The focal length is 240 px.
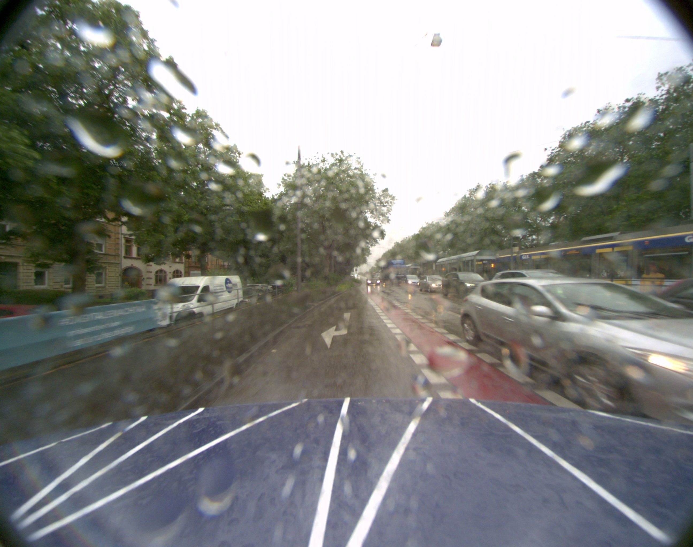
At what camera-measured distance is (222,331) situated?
6876 mm

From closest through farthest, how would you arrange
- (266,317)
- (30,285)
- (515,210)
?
1. (266,317)
2. (30,285)
3. (515,210)

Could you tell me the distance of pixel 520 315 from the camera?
4027 mm

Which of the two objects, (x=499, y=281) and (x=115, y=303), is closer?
(x=499, y=281)

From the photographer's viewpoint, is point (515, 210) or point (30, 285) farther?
point (515, 210)

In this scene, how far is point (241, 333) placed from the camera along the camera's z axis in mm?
6771

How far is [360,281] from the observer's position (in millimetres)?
46566

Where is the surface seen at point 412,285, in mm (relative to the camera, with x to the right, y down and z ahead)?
(7182, 1017, 27246)

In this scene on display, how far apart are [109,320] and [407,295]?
16975 mm

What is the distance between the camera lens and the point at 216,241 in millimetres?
21323

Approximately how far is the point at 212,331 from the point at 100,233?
13.9m

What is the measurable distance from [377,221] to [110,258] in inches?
1337

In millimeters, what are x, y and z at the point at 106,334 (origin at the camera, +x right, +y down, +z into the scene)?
(-4700, 1135, 4733)

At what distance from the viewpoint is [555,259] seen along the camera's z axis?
47.2 feet

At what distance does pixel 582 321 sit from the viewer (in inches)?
149

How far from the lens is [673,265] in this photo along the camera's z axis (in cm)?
912

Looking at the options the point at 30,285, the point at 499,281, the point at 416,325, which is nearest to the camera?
the point at 416,325

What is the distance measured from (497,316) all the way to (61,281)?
34520 millimetres

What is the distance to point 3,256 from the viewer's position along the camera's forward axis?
61.2ft

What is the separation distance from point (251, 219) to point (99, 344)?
74.4ft

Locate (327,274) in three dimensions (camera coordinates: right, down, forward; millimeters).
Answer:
(-2886, -168, 35070)

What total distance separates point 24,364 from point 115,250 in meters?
33.4

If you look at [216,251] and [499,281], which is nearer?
[499,281]
